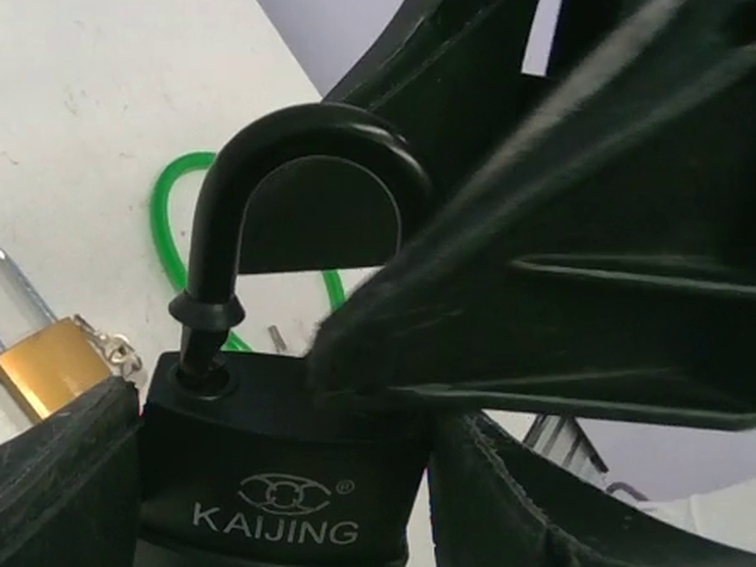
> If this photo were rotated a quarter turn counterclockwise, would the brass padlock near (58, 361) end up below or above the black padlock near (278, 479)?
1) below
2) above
1
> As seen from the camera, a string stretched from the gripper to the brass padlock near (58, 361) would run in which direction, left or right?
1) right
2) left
2
